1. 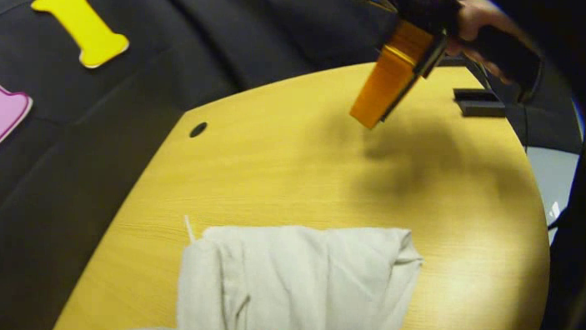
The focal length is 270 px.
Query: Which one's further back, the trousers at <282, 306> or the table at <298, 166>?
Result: the table
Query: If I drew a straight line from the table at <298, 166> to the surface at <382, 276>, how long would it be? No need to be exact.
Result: 23 centimetres
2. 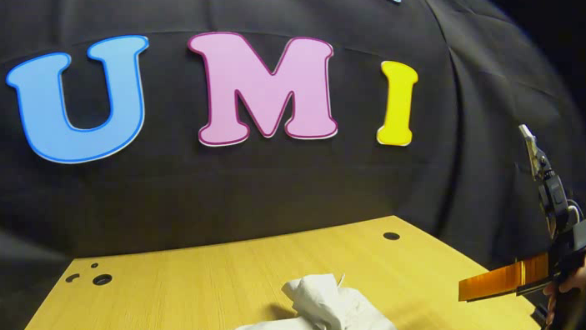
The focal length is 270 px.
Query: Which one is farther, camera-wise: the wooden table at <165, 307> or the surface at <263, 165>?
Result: the surface at <263, 165>
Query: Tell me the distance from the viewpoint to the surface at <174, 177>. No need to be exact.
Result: 56 centimetres
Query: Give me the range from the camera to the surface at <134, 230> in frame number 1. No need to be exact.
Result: 43 centimetres
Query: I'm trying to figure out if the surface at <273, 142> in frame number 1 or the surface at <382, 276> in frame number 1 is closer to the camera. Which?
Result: the surface at <382, 276> in frame number 1
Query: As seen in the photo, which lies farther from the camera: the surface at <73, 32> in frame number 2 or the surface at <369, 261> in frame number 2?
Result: the surface at <369, 261> in frame number 2
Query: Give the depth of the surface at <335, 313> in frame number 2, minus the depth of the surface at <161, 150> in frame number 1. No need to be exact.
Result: -32 centimetres
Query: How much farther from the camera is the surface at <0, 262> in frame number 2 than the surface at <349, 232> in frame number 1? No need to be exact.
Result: 9 centimetres
